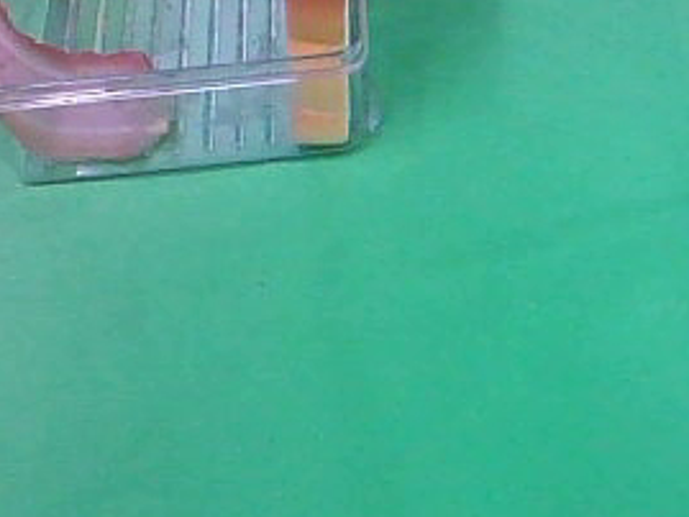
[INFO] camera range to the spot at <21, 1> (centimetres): 49.2
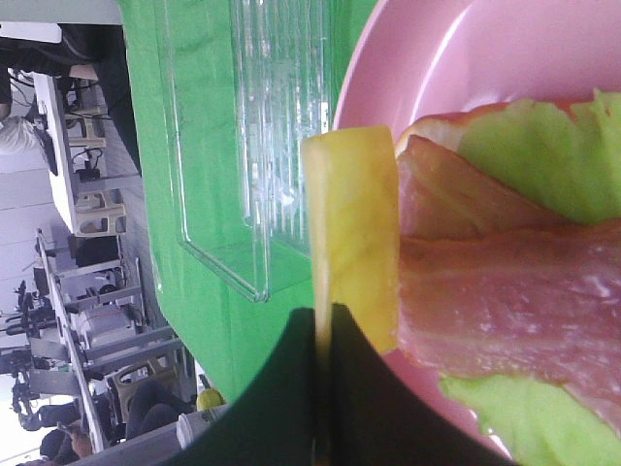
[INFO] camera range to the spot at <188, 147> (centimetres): 43.3
